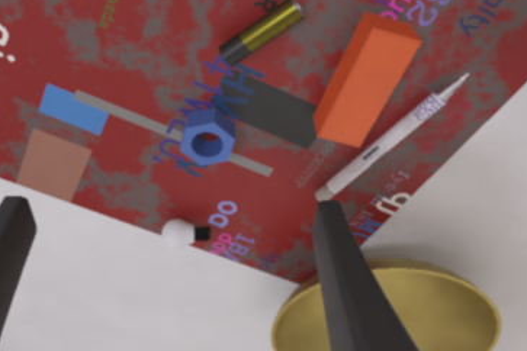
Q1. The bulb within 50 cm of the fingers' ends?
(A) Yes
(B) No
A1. A

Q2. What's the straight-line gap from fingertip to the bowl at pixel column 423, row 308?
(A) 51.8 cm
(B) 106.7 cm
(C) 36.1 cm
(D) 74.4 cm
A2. C

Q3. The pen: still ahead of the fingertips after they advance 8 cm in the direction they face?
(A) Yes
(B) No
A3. A

